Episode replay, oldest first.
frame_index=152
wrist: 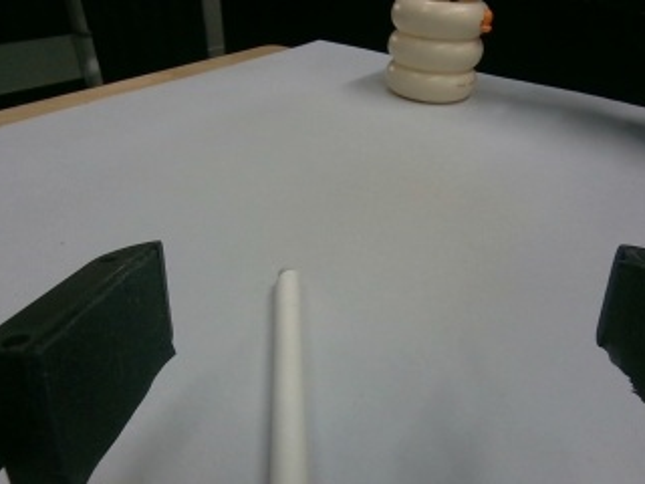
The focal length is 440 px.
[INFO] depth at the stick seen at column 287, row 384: 17.1 cm
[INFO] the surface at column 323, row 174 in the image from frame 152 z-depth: 33.7 cm
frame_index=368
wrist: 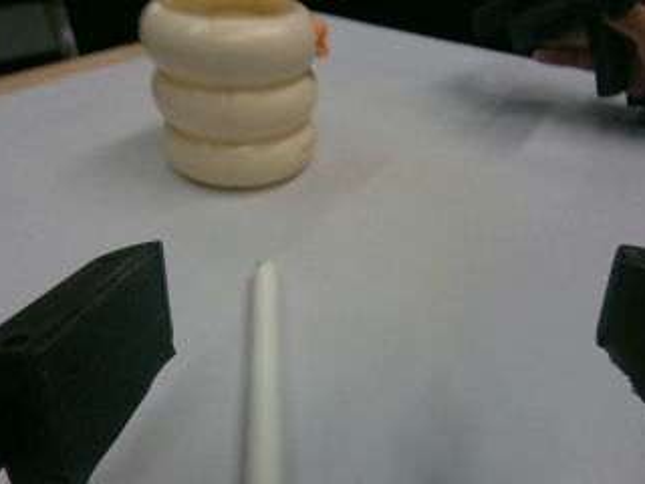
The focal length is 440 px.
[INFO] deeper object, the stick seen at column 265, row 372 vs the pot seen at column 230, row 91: the pot
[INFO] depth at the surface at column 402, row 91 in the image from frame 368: 43.7 cm
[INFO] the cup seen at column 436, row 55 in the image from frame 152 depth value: 45.0 cm
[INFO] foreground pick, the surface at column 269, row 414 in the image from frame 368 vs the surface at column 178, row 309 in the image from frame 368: the surface at column 269, row 414 in the image from frame 368
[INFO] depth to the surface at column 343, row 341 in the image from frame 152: 20.3 cm
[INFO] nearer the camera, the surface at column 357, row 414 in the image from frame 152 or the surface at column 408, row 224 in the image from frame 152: the surface at column 357, row 414 in the image from frame 152
